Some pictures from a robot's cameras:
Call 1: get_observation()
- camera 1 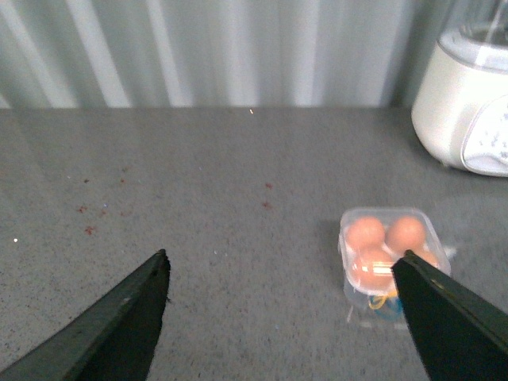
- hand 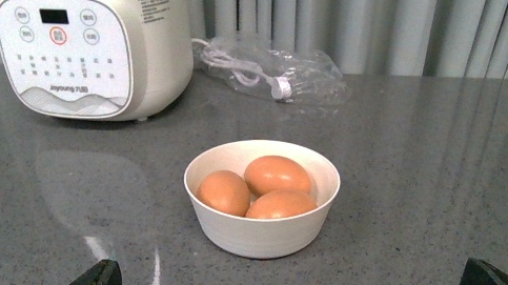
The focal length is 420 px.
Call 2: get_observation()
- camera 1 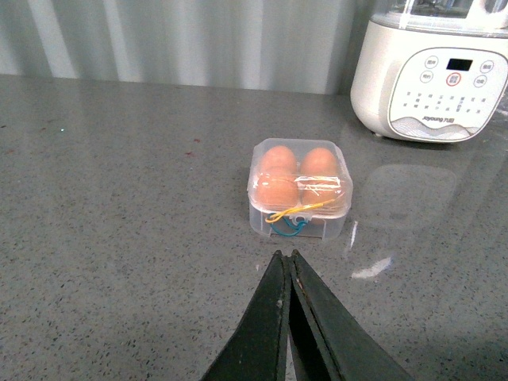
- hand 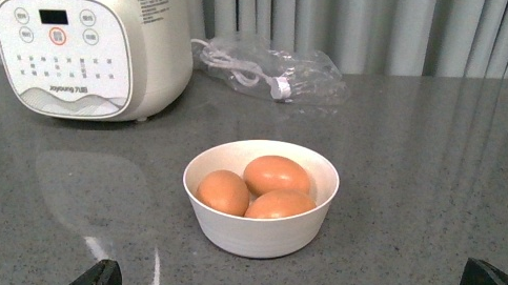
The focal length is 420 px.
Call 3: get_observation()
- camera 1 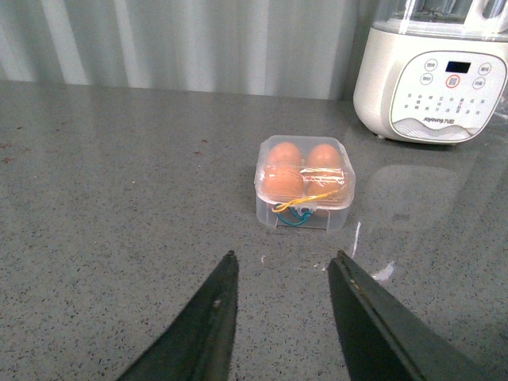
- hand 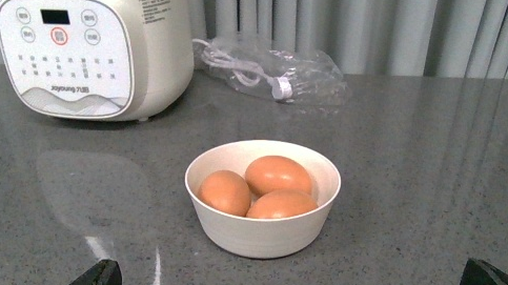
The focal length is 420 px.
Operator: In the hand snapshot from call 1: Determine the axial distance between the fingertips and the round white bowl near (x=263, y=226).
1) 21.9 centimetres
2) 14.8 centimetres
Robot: 2) 14.8 centimetres
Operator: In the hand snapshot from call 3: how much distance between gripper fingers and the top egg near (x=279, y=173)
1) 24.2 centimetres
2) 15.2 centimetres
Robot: 1) 24.2 centimetres
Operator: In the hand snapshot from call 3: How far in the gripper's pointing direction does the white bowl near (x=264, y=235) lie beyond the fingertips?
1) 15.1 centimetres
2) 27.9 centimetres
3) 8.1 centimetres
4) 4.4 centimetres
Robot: 1) 15.1 centimetres
